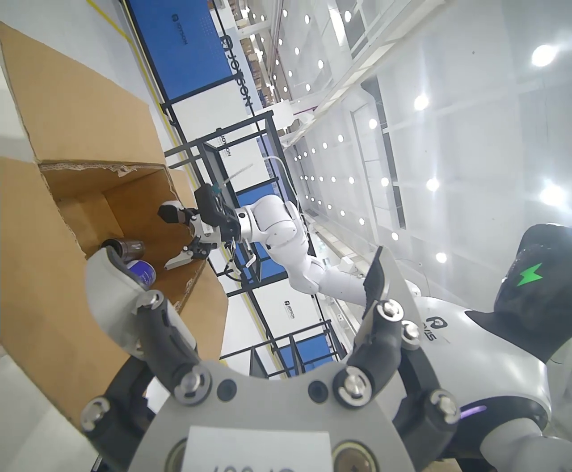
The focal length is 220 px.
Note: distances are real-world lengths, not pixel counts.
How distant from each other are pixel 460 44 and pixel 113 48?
4696 millimetres

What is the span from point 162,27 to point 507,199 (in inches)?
220.97

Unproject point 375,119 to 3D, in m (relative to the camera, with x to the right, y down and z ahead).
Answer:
(2.228, -2.632, 4.541)

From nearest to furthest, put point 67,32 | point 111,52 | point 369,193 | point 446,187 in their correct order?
point 67,32, point 111,52, point 446,187, point 369,193

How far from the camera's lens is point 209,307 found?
434mm

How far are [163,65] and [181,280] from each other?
3.369m

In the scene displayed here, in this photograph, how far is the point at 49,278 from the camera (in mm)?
141

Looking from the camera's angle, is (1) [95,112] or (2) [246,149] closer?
(1) [95,112]

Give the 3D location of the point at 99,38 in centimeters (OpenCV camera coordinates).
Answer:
(-158.9, -184.9, 173.9)

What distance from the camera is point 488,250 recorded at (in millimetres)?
3711

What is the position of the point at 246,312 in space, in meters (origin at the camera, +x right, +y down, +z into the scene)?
(-0.434, 1.191, 3.501)

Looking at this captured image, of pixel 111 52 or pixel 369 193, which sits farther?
pixel 369 193

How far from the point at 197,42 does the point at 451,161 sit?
14.699 ft

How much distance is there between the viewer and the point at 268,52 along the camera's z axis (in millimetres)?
5117

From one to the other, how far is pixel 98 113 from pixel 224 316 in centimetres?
42.1

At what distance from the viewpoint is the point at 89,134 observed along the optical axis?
235 millimetres

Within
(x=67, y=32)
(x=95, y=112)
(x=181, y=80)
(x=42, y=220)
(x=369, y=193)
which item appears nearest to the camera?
(x=42, y=220)

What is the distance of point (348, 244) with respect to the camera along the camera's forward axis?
22.171 feet

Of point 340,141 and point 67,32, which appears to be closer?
point 67,32

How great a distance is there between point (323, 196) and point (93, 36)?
6075 millimetres

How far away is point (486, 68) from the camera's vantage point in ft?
9.118

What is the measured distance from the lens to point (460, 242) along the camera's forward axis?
4.085m

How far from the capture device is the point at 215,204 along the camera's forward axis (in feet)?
1.109
